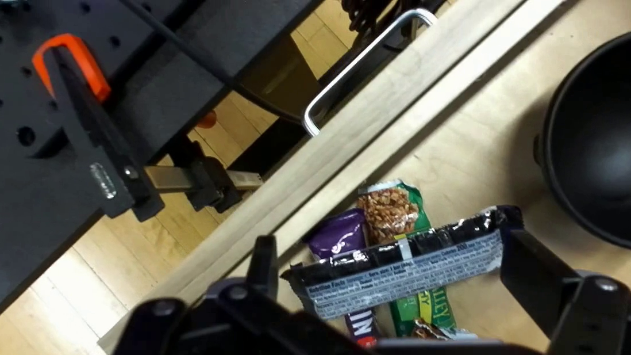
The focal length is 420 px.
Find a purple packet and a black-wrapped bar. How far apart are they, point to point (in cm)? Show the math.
Purple packet: pixel (341, 232), depth ≈ 28.7 cm
Black-wrapped bar: pixel (408, 273), depth ≈ 27.2 cm
Difference across the image ≈ 5.0 cm
Depth difference = 28.7 - 27.2 = 1.5 cm
Total distance = √(difference across the image² + depth difference²) = √(5.0² + 1.5²) = 5.2 cm
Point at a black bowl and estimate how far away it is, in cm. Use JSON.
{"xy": [612, 144], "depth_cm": 27.3}
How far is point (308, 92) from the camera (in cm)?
71.0
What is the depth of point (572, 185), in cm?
26.4
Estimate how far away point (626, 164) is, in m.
0.272
